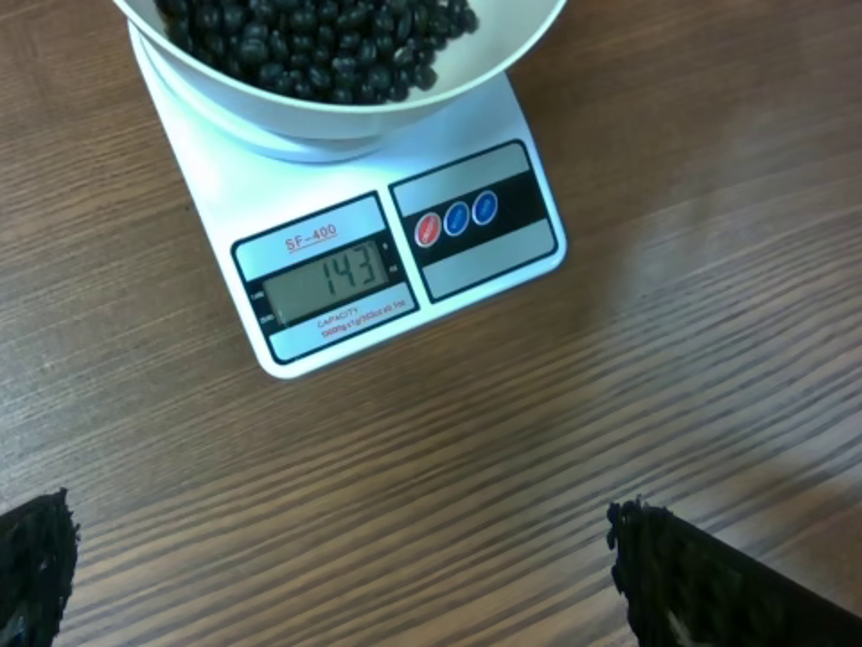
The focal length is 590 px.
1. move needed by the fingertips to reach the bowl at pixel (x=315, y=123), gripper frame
left 0.5 in; up 1.9 in; forward 4.7 in
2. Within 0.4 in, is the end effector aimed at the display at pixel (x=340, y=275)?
no
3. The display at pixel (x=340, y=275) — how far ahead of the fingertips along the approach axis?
about 6.5 in
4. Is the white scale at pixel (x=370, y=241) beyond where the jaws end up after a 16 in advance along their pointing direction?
no
